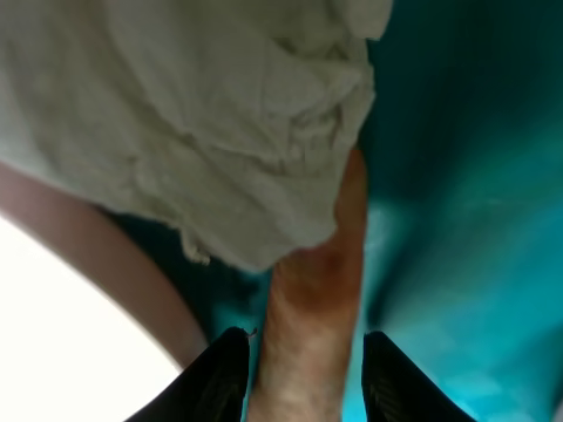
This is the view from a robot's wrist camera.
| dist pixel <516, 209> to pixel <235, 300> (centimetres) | 6.8 |
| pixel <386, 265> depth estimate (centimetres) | 8.5 |
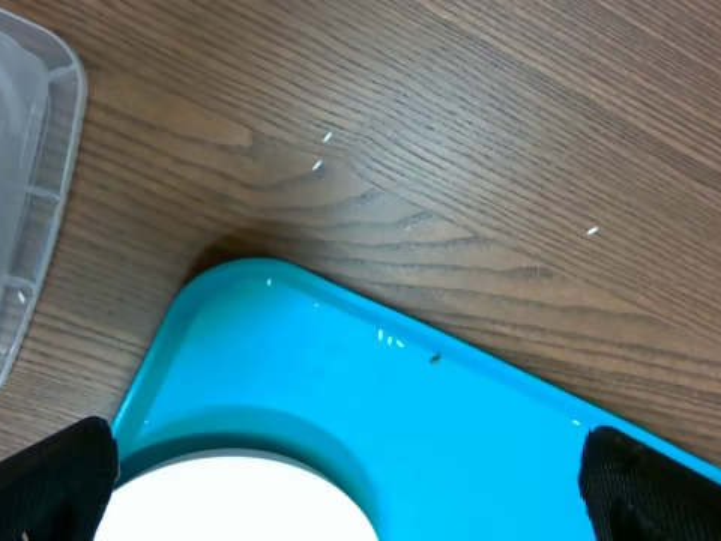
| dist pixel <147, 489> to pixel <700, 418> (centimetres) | 35.7 |
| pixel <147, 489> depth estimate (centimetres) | 25.8 |
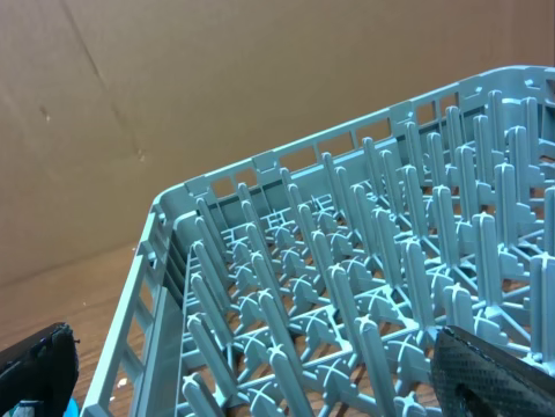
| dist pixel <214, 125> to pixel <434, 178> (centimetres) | 32.5 |
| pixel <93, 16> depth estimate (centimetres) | 49.4 |
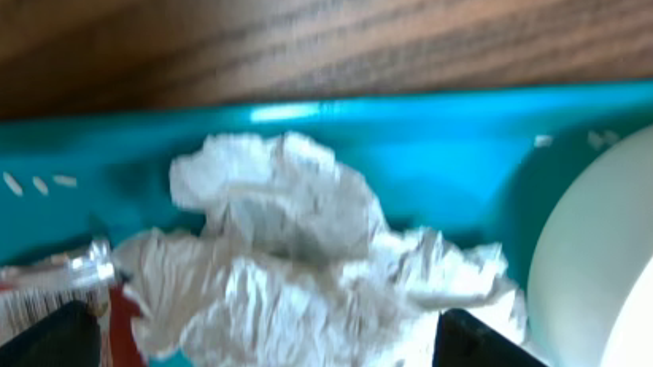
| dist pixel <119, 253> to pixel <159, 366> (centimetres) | 4.3 |
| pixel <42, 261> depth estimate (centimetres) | 13.6 |
